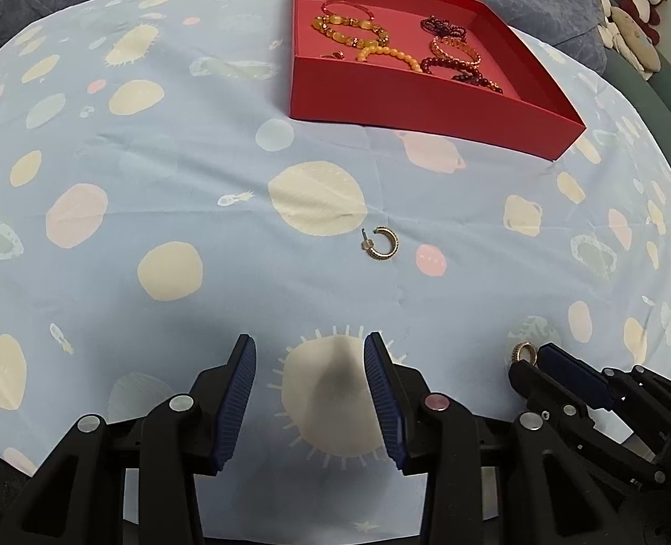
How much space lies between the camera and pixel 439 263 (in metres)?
0.17

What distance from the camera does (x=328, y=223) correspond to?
0.561ft

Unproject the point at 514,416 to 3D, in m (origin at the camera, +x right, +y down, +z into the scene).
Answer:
(0.100, 0.080, 0.148)

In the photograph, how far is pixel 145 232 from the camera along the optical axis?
0.15 metres

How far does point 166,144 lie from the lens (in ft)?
0.57

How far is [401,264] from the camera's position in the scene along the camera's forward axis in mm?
170

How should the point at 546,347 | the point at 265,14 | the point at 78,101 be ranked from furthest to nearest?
the point at 265,14, the point at 78,101, the point at 546,347

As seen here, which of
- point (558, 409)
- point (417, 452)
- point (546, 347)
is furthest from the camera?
point (546, 347)

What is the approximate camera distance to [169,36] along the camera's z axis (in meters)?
0.22

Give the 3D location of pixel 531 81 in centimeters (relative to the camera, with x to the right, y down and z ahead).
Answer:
(20.5, -18.7, 24.2)

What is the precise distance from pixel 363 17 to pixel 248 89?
19.4cm

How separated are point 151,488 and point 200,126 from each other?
0.20 m

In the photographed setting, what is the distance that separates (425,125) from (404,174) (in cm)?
4.7

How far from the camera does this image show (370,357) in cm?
11.8

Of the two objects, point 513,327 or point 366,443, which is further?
point 513,327

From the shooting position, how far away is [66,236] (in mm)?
141

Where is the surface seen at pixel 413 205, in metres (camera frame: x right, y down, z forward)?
(0.047, -0.039, 0.185)

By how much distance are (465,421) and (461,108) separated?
0.635 feet

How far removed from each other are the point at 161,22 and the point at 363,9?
228 mm

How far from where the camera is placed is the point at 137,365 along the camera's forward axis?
126mm

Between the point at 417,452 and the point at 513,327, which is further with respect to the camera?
the point at 513,327

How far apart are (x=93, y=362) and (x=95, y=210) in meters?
0.09

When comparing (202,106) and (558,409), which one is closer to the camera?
(558,409)
